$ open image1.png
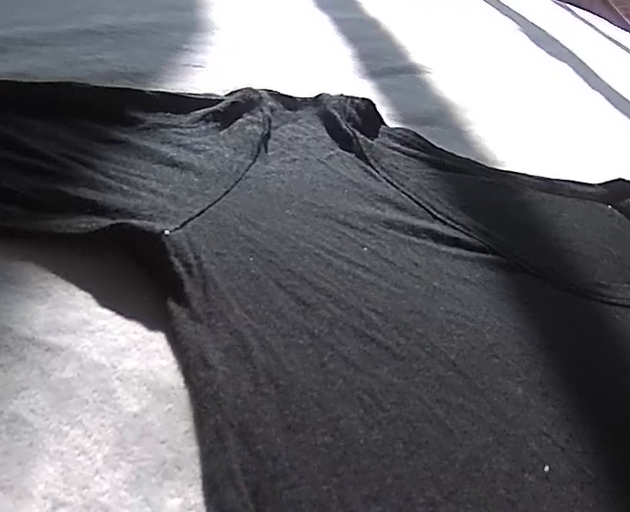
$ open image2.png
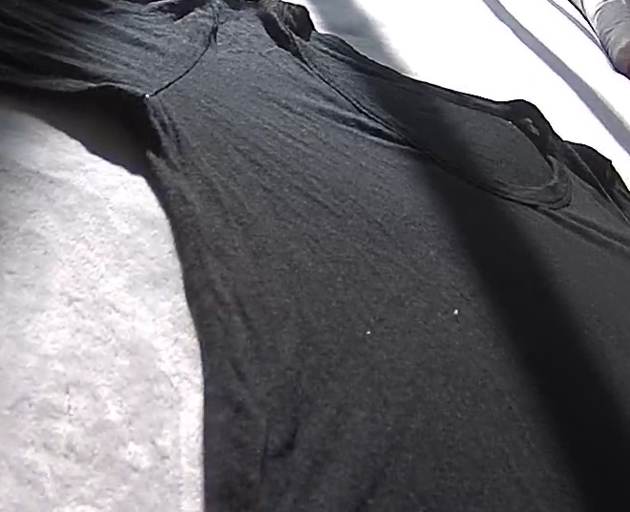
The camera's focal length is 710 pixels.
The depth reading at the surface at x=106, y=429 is 0.165 m.
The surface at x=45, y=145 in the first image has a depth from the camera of 0.282 m.
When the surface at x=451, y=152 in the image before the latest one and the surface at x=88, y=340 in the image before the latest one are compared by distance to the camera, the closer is the surface at x=88, y=340 in the image before the latest one.
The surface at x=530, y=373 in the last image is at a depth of 0.266 m.
